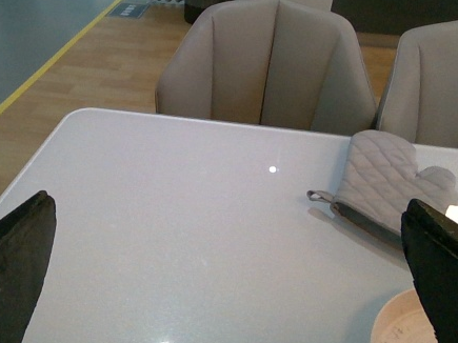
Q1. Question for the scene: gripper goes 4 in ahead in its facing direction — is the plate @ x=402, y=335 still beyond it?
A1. yes

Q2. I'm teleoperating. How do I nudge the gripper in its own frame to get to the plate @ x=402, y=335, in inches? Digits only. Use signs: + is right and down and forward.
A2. [8.4, 13.2, 7.2]

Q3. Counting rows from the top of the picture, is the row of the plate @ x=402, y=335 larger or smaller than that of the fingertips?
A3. larger

